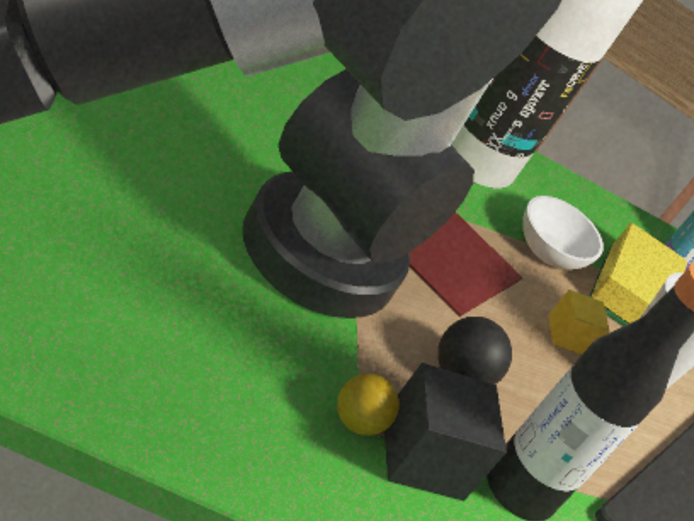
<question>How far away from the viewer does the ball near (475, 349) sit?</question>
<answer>94.8 cm</answer>
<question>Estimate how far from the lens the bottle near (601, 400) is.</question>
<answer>83.9 cm</answer>
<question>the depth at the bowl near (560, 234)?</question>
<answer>118.7 cm</answer>
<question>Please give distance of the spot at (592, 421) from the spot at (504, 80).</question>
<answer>39.2 cm</answer>
